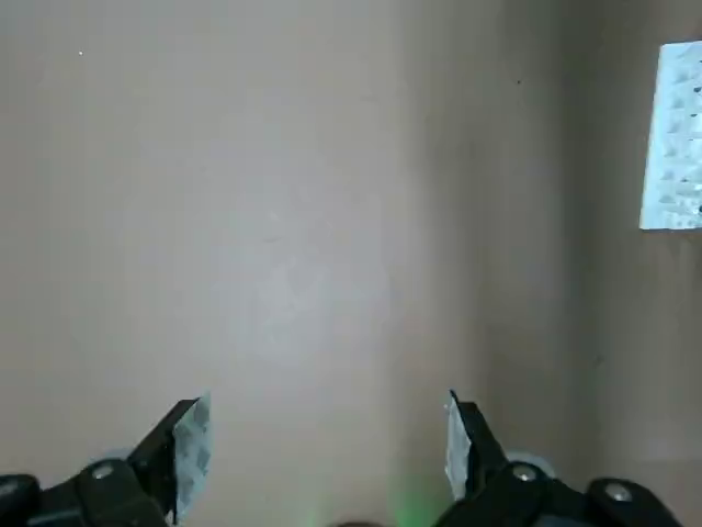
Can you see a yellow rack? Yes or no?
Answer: no
